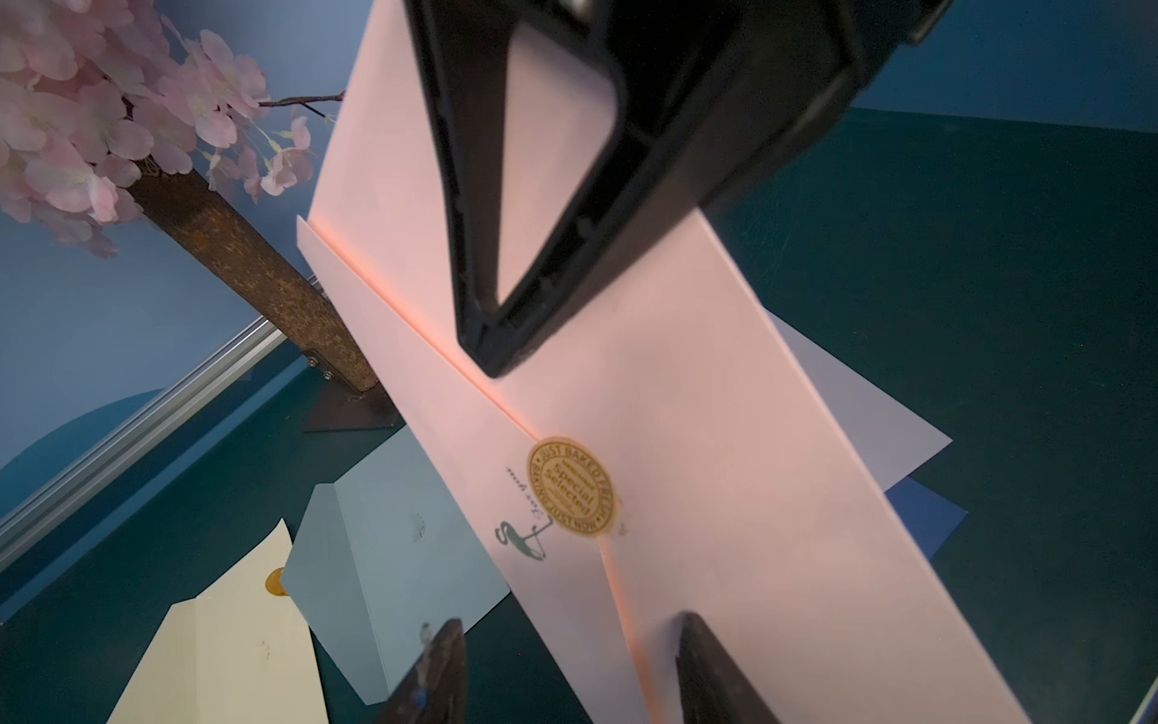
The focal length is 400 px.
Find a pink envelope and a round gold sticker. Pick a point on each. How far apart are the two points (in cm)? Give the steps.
Pink envelope: at (689, 439), depth ≈ 8.3 cm
Round gold sticker: at (570, 486), depth ≈ 10.9 cm
Offset across the image ≈ 2.8 cm
Depth offset = 10.9 − 8.3 = 2.6 cm
Straight-line distance = √(offset across the image² + depth offset²) = √(2.8² + 2.6²) = 3.8 cm
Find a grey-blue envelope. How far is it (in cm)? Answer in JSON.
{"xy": [388, 551], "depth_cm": 35.5}
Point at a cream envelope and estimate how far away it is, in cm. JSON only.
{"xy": [219, 658], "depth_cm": 35.3}
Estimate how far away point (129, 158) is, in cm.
23.8
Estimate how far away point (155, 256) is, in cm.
40.9
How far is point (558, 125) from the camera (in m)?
0.07
